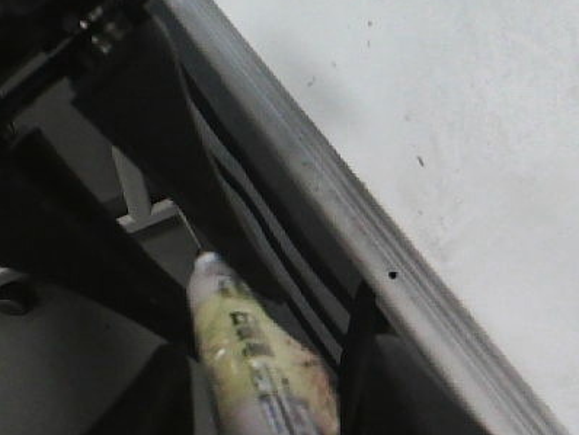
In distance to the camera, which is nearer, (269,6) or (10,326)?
(269,6)

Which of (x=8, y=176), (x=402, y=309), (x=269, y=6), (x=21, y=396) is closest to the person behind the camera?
(x=8, y=176)

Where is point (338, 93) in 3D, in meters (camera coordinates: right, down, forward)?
(0.018, -0.046, 0.265)

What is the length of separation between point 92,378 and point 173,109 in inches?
43.11

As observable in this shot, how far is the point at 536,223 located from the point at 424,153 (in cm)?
4.5

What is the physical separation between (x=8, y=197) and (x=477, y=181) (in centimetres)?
14.1

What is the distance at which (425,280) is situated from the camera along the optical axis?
8.98 inches

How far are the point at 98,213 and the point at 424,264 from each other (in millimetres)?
112

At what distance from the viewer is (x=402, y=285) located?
0.23 metres

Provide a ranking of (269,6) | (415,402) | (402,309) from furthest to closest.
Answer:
(269,6) → (402,309) → (415,402)

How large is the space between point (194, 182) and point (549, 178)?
4.33 inches

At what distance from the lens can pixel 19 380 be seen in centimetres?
116.5

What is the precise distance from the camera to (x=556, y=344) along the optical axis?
0.20 meters

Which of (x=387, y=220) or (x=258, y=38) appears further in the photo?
(x=258, y=38)

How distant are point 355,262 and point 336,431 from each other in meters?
0.14

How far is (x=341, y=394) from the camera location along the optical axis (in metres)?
0.24

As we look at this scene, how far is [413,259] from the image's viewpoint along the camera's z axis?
0.763 feet

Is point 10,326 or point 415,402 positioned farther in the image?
point 10,326

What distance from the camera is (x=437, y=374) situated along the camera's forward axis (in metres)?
0.22

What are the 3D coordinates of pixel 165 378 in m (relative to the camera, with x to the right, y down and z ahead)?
(-0.017, 0.022, 0.097)

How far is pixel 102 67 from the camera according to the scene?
145mm

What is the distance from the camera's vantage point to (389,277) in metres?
0.23

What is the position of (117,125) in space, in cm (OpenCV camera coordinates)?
(-3.6, -1.9, 14.9)
